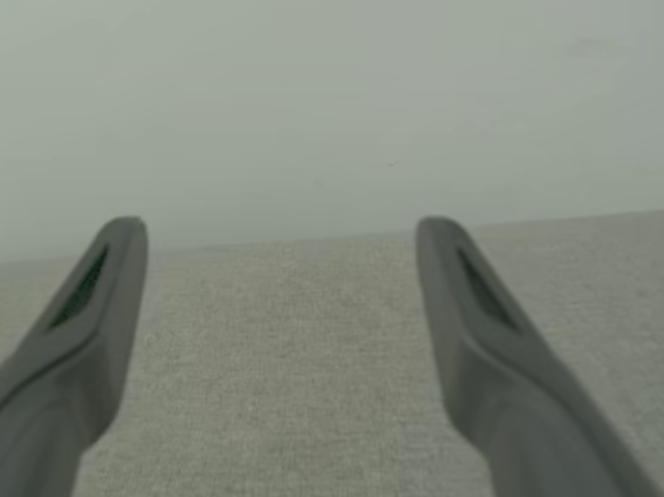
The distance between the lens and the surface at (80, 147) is 610 millimeters.
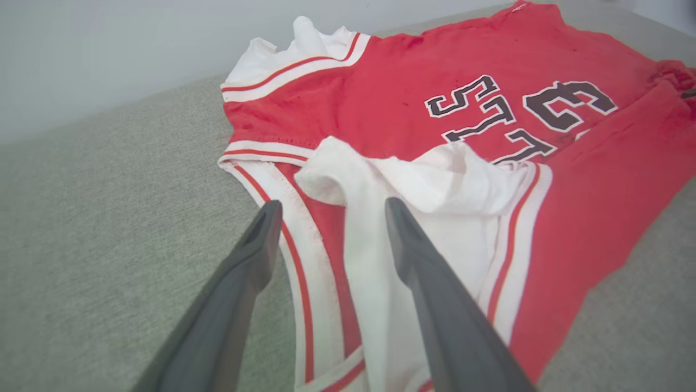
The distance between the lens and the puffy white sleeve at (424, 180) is 134 millimeters.
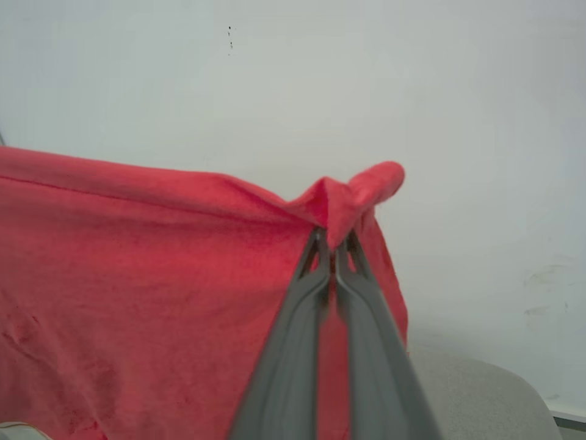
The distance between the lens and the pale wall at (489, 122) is 458 millimeters.
